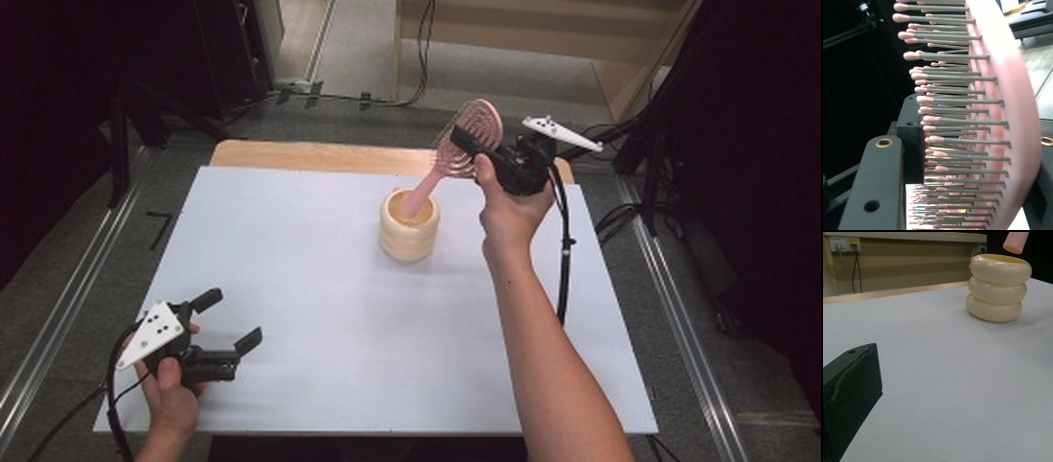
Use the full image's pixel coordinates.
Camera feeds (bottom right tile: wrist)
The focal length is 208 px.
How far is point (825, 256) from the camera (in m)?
1.380
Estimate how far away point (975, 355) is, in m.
0.264
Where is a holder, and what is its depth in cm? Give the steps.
Position in the image: (998, 287)
Endpoints: (968, 286), (1026, 290)
Apparent size = √((1026 - 968)² + (290 - 286)²) = 58 px
Actual size ≈ 9.7 cm
Distance = focal length × actual size / apparent size = 208 × 9.7 / 58 = 34.8 cm
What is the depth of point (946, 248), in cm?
172.1
